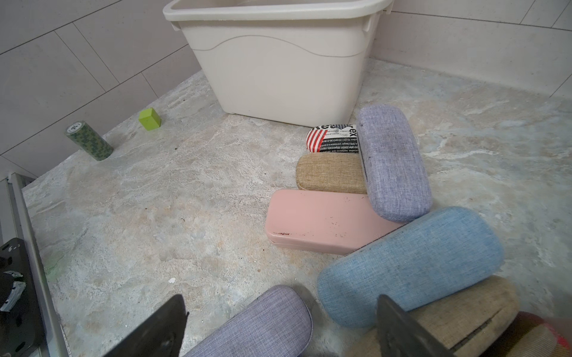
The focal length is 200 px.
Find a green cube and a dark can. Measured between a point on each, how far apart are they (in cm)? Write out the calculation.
Green cube: at (150, 119), depth ~ 45.1 cm
Dark can: at (89, 140), depth ~ 40.8 cm
Gap across the image ~ 10.9 cm
Depth gap = 45.1 - 40.8 = 4.3 cm
Total distance = sqrt(gap across the image**2 + depth gap**2) = sqrt(10.9**2 + 4.3**2) = 11.7 cm
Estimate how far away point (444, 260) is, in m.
0.17
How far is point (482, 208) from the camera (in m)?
0.25
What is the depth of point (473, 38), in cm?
35.9
